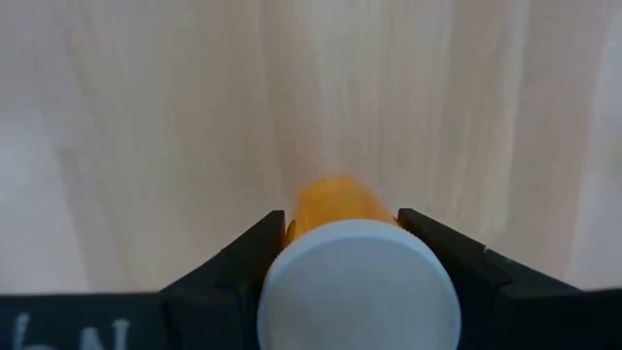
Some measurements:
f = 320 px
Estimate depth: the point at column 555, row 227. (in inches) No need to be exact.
~8 in
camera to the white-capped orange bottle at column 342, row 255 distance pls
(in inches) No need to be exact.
~3 in
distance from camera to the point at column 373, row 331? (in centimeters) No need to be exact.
~7 cm
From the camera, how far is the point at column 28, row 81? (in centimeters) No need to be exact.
~18 cm
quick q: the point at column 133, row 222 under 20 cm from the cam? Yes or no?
Yes
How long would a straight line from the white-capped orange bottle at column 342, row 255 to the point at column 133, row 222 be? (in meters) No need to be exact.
~0.13 m
